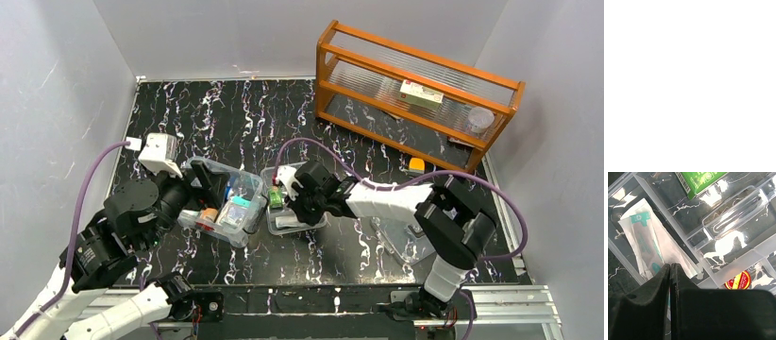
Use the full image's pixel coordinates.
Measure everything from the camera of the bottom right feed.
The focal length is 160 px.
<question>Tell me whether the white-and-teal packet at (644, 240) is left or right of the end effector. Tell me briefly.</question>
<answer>Pretty sure it's left.</answer>
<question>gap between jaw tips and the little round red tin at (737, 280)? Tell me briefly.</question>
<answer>My estimate: 6.6 centimeters.</answer>
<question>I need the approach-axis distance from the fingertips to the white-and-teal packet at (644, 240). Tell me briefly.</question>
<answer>1.7 centimeters.</answer>
